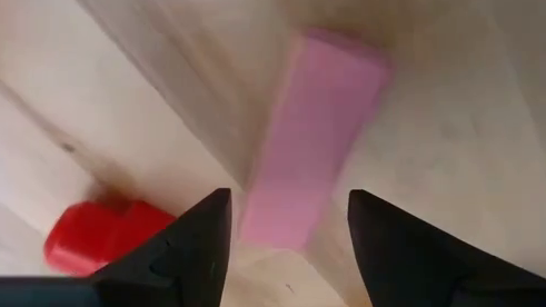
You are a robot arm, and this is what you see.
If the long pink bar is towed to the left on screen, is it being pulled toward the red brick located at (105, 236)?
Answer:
yes
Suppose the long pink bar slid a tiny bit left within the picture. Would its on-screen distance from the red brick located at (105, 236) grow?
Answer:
no
